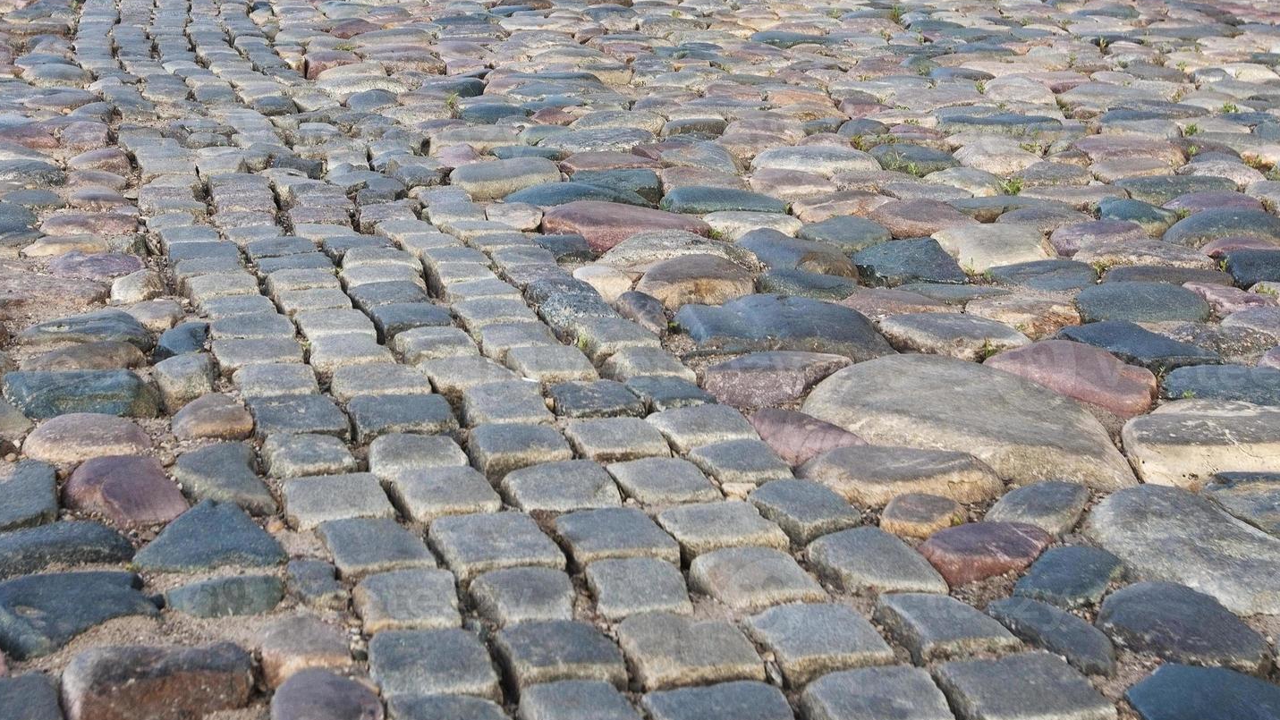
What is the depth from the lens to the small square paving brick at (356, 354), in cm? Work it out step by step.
Edges: (310, 363), (386, 347)
Actual size across the view ≈ 15.1 cm
Size in the image = √((386 − 310)² + (363 − 347)²) = 78 px
Focal length ≈ 1530 px
Depth = focal length × actual size / size in the image = 1530 × 15.1 / 78 = 296.2 cm
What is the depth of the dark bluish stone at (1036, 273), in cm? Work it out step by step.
Edges: (988, 274), (1098, 274)
Actual size across the view ≈ 25.1 cm
Size in the image = 1098 − 988 = 110 px
Depth = focal length × actual size / size in the image = 1530 × 25.1 / 110 = 349.1 cm
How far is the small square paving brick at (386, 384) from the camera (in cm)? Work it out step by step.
Edges: (329, 386), (427, 378)
Actual size across the view ≈ 18.3 cm
Size in the image = √((427 − 329)² + (386 − 378)²) = 98 px
Depth = focal length × actual size / size in the image = 1530 × 18.3 / 98 = 285.7 cm
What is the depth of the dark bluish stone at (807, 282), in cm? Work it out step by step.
Edges: (757, 278), (856, 289)
Actual size across the view ≈ 22.1 cm
Size in the image = √((856 − 757)² + (289 − 278)²) = 100 px
Depth = focal length × actual size / size in the image = 1530 × 22.1 / 100 = 338.1 cm
